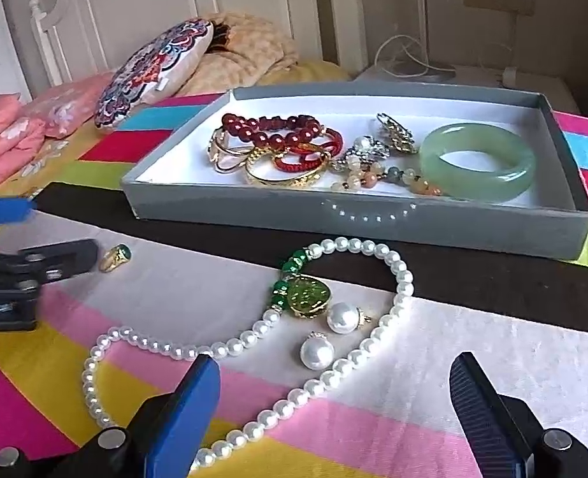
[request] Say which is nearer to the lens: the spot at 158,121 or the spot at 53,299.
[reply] The spot at 53,299.
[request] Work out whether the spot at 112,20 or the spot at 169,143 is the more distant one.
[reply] The spot at 112,20.
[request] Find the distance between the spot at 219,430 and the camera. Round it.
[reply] 6 inches.
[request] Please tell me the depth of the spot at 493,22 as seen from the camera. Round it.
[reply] 31 inches.
